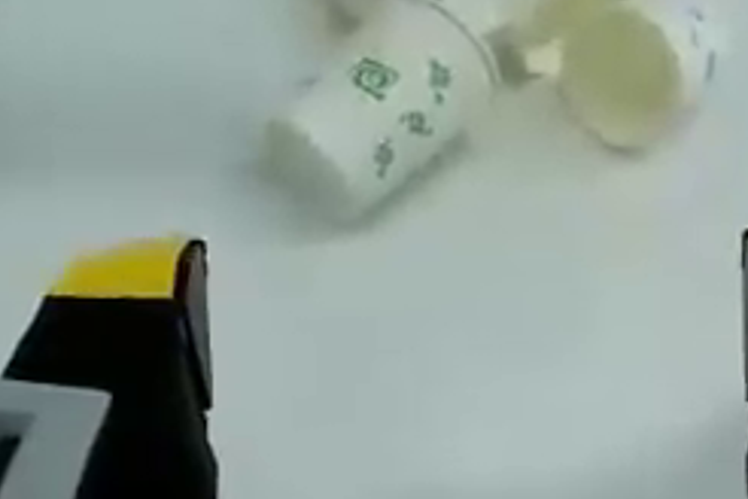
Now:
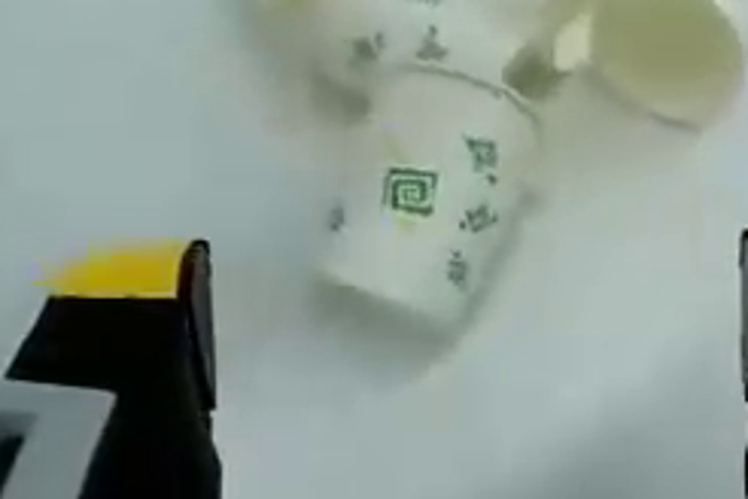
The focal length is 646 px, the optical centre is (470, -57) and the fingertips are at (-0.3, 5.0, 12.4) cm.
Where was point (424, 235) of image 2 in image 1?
[369, 114]
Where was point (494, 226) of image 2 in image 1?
[427, 138]
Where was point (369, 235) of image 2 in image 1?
[325, 100]
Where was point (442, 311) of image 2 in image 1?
[359, 188]
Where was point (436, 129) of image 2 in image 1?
[411, 45]
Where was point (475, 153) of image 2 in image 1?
[434, 73]
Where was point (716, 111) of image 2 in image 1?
[648, 150]
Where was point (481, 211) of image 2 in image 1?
[422, 118]
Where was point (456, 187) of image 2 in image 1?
[409, 89]
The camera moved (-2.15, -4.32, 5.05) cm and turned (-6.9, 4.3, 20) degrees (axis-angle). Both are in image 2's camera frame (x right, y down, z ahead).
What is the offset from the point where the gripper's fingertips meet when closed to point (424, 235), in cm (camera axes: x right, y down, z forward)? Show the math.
Same point in image 1: (369, 114)
Lens distortion: too large to triangulate
Depth by eye: about 18.8 cm
Right of the camera: about -1.5 cm
Down from the camera: about 9.2 cm
From the fingertips = (right, down, depth) - fingertips = (-1.5, 9.2, 18.8) - (-0.3, 5.0, 12.4) = (-1.2, 4.2, 6.4) cm
Would the fingertips close on that exact spot? no
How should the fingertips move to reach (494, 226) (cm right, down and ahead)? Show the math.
Same point in image 1: (427, 138)
Lens distortion: too large to triangulate
Depth by eye: about 20.3 cm
Right of the camera: about 0.8 cm
Down from the camera: about 9.6 cm
From the fingertips = (right, down, depth) - fingertips = (0.8, 9.6, 20.3) - (-0.3, 5.0, 12.4) = (1.1, 4.6, 7.9) cm
Would the fingertips close on that exact spot? no
